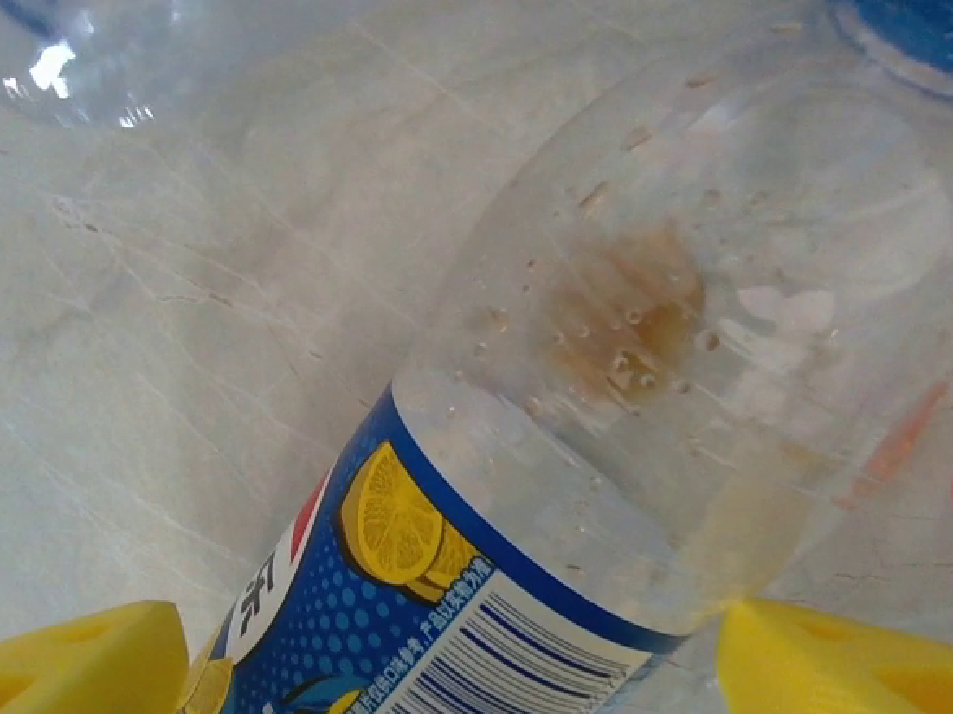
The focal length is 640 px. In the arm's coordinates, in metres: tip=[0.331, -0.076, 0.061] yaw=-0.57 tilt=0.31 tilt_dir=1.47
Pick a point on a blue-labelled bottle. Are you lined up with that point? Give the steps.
Blue-labelled bottle: at (470, 600)
Where the gripper would land: (449, 634)
Gap right in the image ≈ 0.004 m
Gap up in the image ≈ 0.012 m
Image right, in the arm's axes = (cos(yaw), sin(yaw)) = (cos(-0.57), sin(-0.57)) = (0.842, -0.540)
Image up, in the arm's axes = (-sin(yaw), cos(yaw)) = (0.540, 0.842)
Move = gap right × image right + gap up × image up = 0.004 × (0.842, -0.540) + 0.012 × (0.540, 0.842) = (0.010, 0.008) m
Target = tip + move = (0.331, -0.076) + (0.010, 0.008) = (0.341, -0.068) m
Length of the move = √(0.010² + 0.008²) = 0.013 m
Lined up (within 0.02 m)? 0.013 < 0.02, so yes
